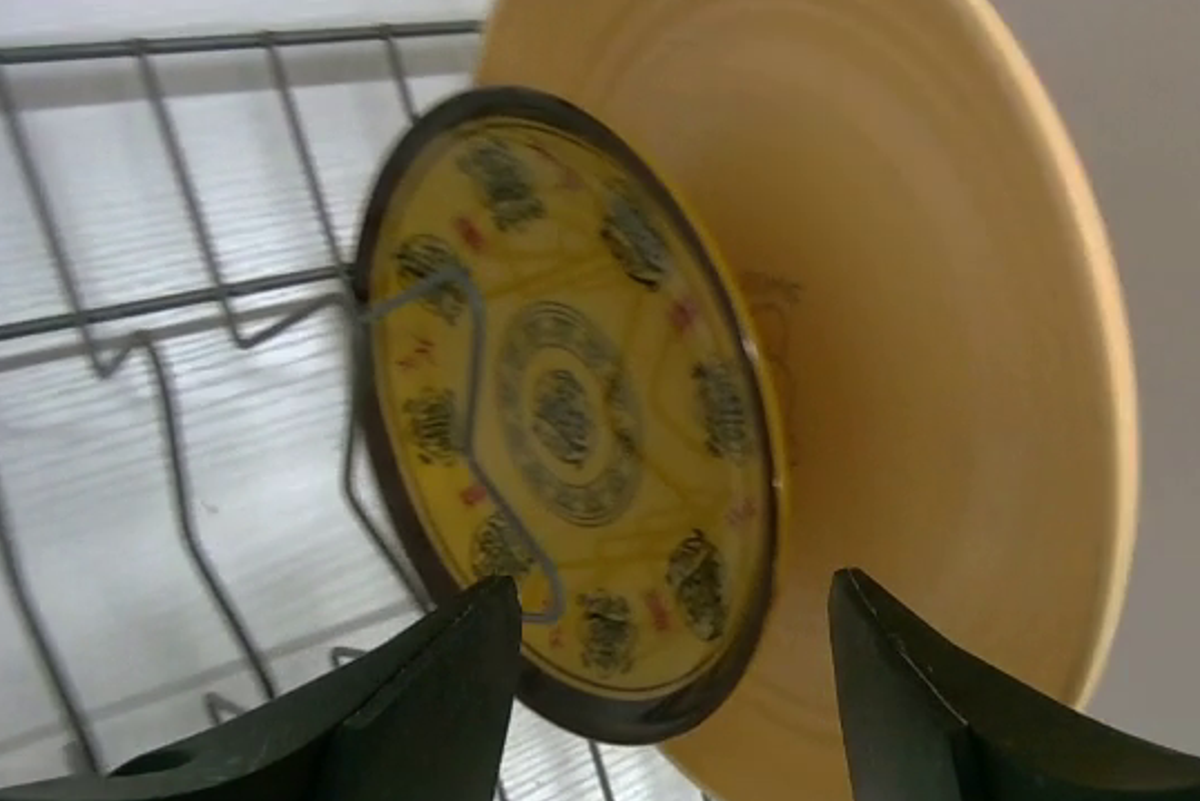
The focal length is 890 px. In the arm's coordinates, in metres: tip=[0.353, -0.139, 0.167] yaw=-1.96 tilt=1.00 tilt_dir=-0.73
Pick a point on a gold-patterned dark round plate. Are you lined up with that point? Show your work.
Gold-patterned dark round plate: pixel (572, 413)
Going straight down, the gripper lands at: (515, 562)
Offset right in the image ≈ 0.005 m
Offset up in the image ≈ 0.036 m
Image right, in the arm's axes = (cos(yaw), sin(yaw)) = (cos(-1.96), sin(-1.96)) = (-0.379, -0.925)
Image up, in the arm's axes = (-sin(yaw), cos(yaw)) = (0.925, -0.379)
Move = offset right * image right + offset up * image up = 0.005 * (-0.379, -0.925) + 0.036 * (0.925, -0.379) = (0.031, -0.018) m
Goal = tip + move = (0.353, -0.139) + (0.031, -0.018) = (0.384, -0.157) m
Distance to move = sqrt(0.031^2 + (-0.018)^2) = 0.036 m
Lined up (within 0.02 m)? 0.036 >= 0.02, so no
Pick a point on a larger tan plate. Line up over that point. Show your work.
Larger tan plate: pixel (924, 380)
Going straight down, the gripper lands at: (515, 562)
Offset right in the image ≈ 0.042 m
Offset up in the image ≈ 0.035 m
Image right, in the arm's axes = (cos(yaw), sin(yaw)) = (cos(-1.96), sin(-1.96)) = (-0.379, -0.925)
Image up, in the arm's axes = (-sin(yaw), cos(yaw)) = (0.925, -0.379)
Move = offset right * image right + offset up * image up = 0.042 * (-0.379, -0.925) + 0.035 * (0.925, -0.379) = (0.016, -0.052) m
Goal = tip + move = (0.353, -0.139) + (0.016, -0.052) = (0.369, -0.191) m
Distance to move = sqrt(0.016^2 + (-0.052)^2) = 0.054 m
Lined up to begin with (within 0.02 m)? 0.054 >= 0.02, so no
